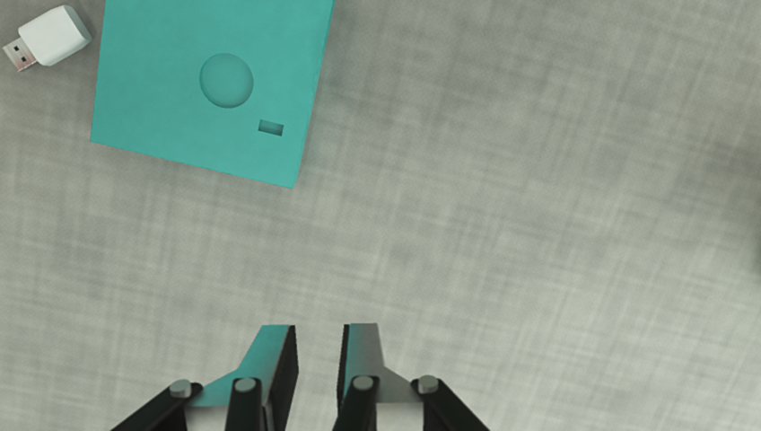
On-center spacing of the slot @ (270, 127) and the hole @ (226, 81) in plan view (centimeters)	2.8 centimetres
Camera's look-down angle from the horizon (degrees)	74°
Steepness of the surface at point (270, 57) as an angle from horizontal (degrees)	0°
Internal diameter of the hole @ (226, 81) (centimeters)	2.4 centimetres
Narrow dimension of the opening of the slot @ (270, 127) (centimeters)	0.5 centimetres
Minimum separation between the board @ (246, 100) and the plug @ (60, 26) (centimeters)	1.1 centimetres
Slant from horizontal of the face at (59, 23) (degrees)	3°
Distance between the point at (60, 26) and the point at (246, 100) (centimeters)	8.8 centimetres
